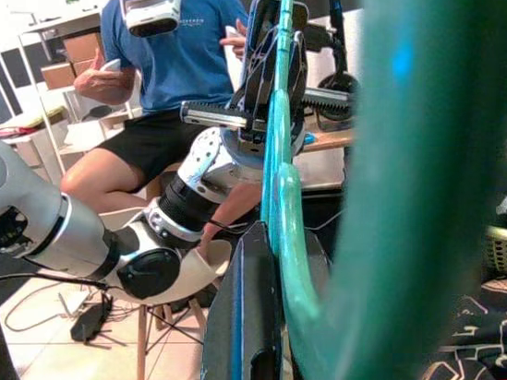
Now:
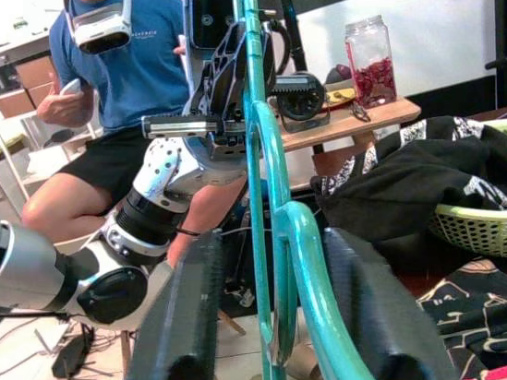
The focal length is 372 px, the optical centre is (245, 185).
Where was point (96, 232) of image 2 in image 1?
[138, 213]
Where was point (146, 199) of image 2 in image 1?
[188, 187]
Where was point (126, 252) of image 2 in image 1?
[165, 234]
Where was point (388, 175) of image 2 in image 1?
hidden
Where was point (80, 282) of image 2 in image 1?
[122, 257]
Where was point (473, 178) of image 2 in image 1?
[506, 198]
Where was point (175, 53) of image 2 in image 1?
[220, 43]
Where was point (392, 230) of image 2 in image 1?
hidden
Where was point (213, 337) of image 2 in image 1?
on the gripper
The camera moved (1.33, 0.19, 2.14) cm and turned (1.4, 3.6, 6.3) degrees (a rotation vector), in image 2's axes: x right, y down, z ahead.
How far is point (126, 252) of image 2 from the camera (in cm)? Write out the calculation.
In image 1: (165, 234)
Lens distortion: small
With the camera's turn undone = (165, 234) rotated by (-1.4, -3.6, -6.3) degrees = (146, 254)
Shift in x = 146 - 126 = 20 px
Pixels from centre = 146 - 245 = -99 px
Depth = (focal length * move right - pixels from centre * move ahead) / shift = (372 * 1.33 - (-99) * 2.14) / 20 = (494.76 - (-211.86)) / 20 = 706.62 / 20 = 35.3 cm
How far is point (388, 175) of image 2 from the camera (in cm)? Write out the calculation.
In image 1: hidden, so can't triangulate
Estimated depth ~ 46.4 cm
